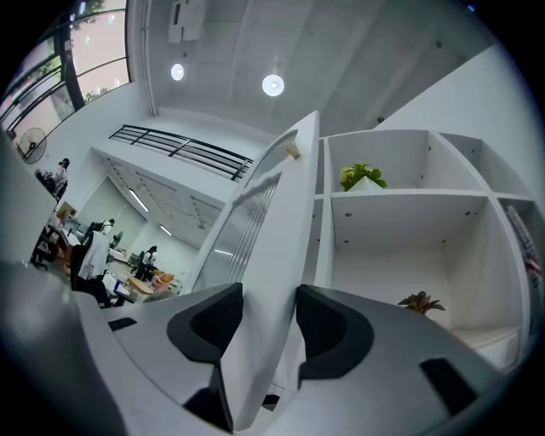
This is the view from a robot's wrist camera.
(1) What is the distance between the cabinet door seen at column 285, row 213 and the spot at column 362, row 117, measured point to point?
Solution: A string stretched from the cabinet door seen at column 285, row 213 to the spot at column 362, row 117 would measure 4.42 m.
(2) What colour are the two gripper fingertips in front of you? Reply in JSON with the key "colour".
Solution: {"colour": "black"}
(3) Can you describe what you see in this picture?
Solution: Your gripper is at an open white cabinet door with a ribbed clear panel, beside white shelves holding small plants, in a high-ceilinged room with people and desks in the background on the left.
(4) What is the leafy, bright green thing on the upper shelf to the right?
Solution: It is a small plant in a white pot.
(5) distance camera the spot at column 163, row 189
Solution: The range from the camera to the spot at column 163, row 189 is 2.56 m.
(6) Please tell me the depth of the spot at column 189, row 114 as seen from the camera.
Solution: From the viewpoint of this photo, the spot at column 189, row 114 is 2.99 m away.
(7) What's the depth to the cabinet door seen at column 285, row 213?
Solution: In camera coordinates, the cabinet door seen at column 285, row 213 has a depth of 0.13 m.
